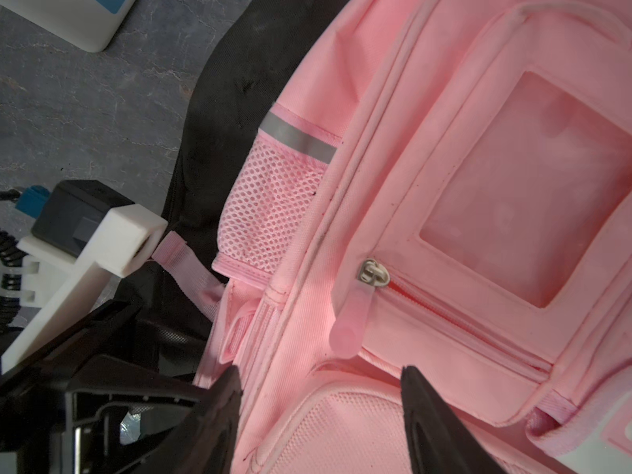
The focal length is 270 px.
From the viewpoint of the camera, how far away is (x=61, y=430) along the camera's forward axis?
123 millimetres

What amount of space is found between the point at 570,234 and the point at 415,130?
0.092 metres

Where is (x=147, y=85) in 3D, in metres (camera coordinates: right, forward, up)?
(-0.175, 0.273, 0.146)

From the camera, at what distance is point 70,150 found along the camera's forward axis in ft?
0.958

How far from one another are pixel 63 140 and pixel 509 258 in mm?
424

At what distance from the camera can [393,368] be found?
130mm

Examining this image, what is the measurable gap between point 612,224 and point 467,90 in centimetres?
9.2

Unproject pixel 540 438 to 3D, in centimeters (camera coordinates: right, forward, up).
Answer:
(11.4, 13.7, -9.6)

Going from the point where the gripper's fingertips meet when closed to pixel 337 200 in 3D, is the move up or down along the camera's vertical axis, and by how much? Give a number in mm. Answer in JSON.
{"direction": "up", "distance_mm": 65}

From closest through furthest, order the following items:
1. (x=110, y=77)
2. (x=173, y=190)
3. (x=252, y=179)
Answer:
(x=252, y=179), (x=173, y=190), (x=110, y=77)

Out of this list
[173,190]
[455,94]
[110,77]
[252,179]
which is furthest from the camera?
[110,77]

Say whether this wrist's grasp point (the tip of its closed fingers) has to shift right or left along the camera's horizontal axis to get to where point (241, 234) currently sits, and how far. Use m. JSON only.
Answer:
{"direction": "left", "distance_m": 0.043}

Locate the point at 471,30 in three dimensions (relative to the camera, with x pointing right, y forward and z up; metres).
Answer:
(0.072, 0.122, 0.090)

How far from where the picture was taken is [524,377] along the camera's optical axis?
129 mm

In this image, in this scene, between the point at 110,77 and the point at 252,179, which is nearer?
the point at 252,179

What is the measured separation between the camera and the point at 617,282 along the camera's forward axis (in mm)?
126

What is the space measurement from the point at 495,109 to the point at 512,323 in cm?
9.4

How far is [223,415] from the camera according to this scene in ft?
0.281

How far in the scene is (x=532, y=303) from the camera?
0.439ft

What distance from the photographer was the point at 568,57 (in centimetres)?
11.8

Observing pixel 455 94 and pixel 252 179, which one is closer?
pixel 455 94

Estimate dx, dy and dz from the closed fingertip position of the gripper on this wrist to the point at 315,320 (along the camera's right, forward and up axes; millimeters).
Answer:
(-1, 48, 7)

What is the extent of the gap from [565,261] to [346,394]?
127 mm

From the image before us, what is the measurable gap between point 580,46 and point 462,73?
0.054 m

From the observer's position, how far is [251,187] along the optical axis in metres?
0.146

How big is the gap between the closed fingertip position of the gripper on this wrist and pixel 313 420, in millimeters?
67
